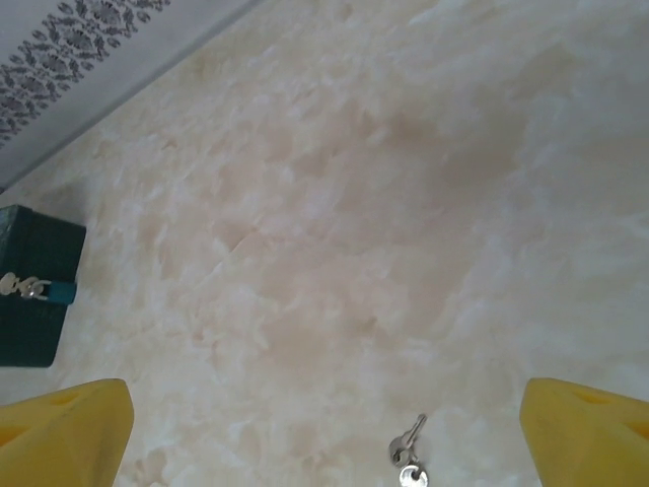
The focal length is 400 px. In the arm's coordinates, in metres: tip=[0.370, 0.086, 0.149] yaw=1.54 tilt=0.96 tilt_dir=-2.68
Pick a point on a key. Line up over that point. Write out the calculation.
Key: pixel (409, 474)
Spot straight below the gripper: (478, 396)
Offset right in the image ≈ -0.040 m
Offset up in the image ≈ -0.038 m
Image right, in the arm's axes = (cos(yaw), sin(yaw)) = (cos(1.54), sin(1.54)) = (0.031, 1.000)
Image up, in the arm's axes = (-sin(yaw), cos(yaw)) = (-1.000, 0.031)
Move = offset right × image right + offset up × image up = -0.040 × (0.031, 1.000) + (-0.038) × (-1.000, 0.031) = (0.037, -0.041) m
Target = tip + move = (0.370, 0.086) + (0.037, -0.041) = (0.407, 0.045) m
Length of the move = √(0.037² + (-0.041)²) = 0.055 m
Lined up to begin with (within 0.02 m)? 0.055 ≥ 0.02, so no
